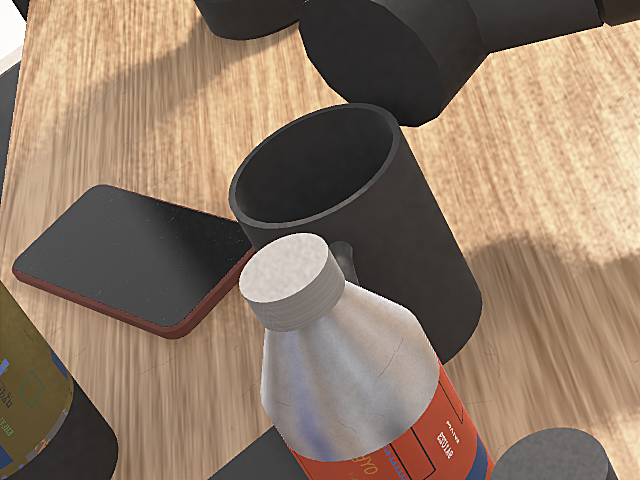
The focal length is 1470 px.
What's the as-the-crow-flies distance from point (441, 438) to the mug at (368, 226) in cm?
It comes to 11.4 centimeters.

Estimate how far the phone at (138, 259) lies from the bottle at (353, 375) in the physical scene. (in cm)
Around 31.4 centimeters.

How far does the camera sit from the phone at (138, 259) in cm?
Approximately 74.5 centimeters.

At what distance from the camera does the bottle at (353, 375) appear in cm?
About 45.0 centimeters.

What's the 3D distance point (189, 302) to point (147, 257) in cm?
About 5.5 centimeters apart.

